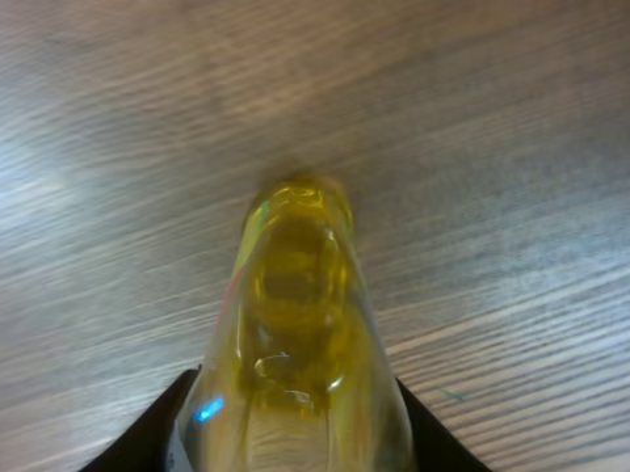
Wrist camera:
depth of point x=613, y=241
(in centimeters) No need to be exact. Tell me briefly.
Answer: Point x=613, y=241 is at a depth of 20 centimeters.
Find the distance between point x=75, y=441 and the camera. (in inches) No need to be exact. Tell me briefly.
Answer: The z-distance from the camera to point x=75, y=441 is 8 inches.
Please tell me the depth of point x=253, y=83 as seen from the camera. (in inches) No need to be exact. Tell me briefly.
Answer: The depth of point x=253, y=83 is 7 inches.
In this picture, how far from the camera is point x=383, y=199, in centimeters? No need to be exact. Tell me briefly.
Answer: Point x=383, y=199 lies at roughly 19 centimeters from the camera.
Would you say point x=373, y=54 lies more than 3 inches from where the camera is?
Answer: Yes
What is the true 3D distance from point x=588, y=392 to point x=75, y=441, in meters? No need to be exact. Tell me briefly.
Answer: Point x=75, y=441 lies at a distance from point x=588, y=392 of about 0.26 meters.
